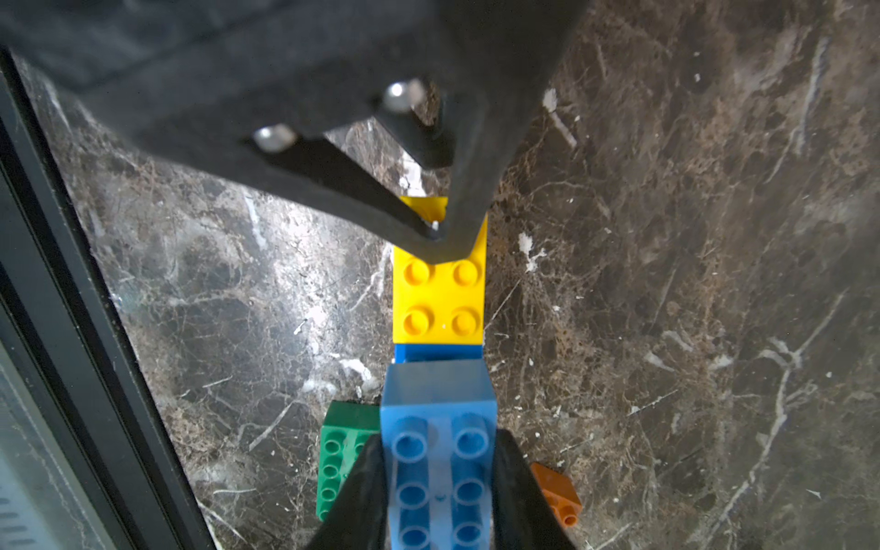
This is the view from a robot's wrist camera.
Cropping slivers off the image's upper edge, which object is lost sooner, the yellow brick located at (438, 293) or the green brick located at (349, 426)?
The yellow brick.
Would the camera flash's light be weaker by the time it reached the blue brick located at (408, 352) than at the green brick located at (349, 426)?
No.
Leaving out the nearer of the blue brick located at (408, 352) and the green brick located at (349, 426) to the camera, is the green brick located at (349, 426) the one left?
Yes.
